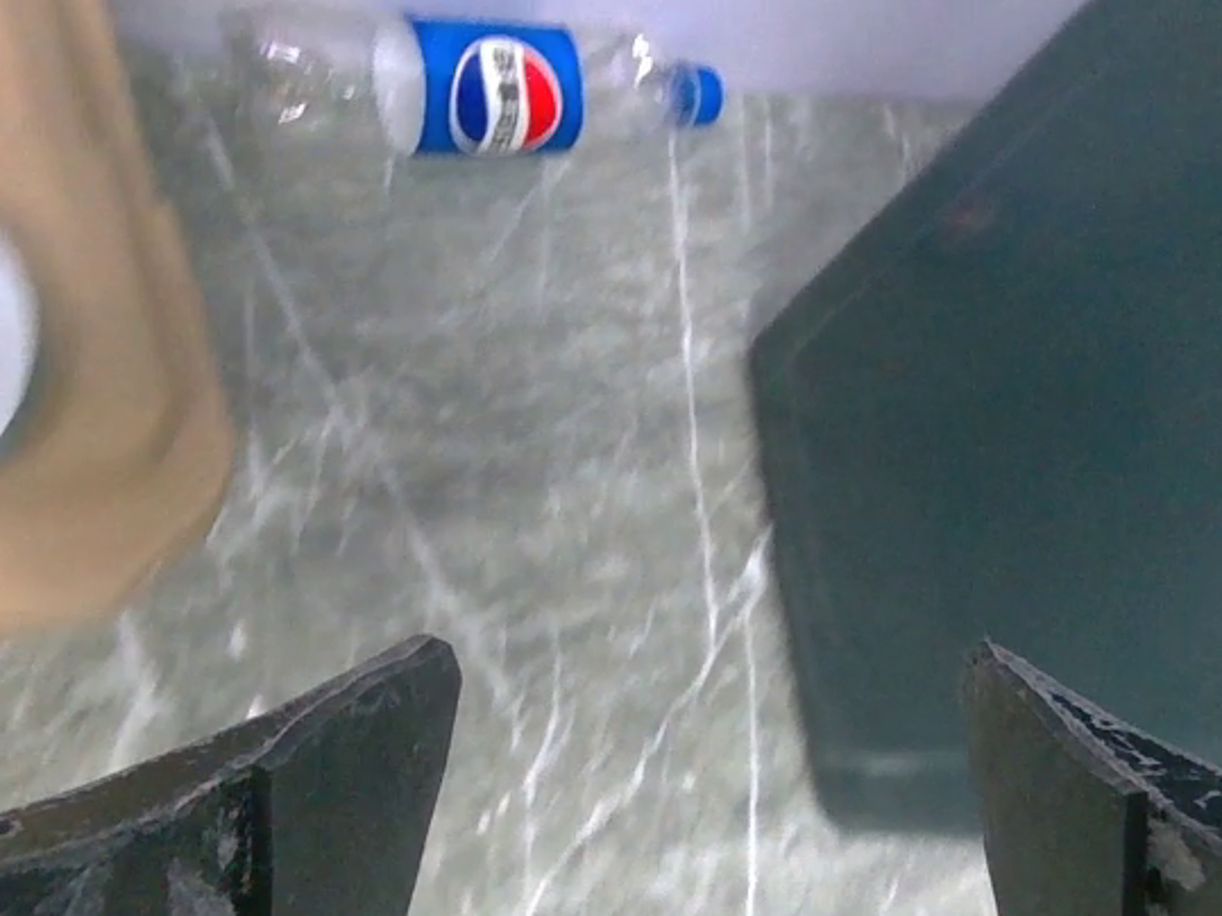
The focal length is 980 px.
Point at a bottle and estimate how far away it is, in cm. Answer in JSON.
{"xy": [411, 85], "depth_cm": 40.5}
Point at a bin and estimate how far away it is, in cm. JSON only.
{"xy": [1204, 425], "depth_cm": 26.7}
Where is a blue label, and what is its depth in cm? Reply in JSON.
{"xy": [504, 66], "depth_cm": 41.9}
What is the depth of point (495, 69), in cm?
41.6
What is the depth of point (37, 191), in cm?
17.1
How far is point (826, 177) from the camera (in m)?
0.582
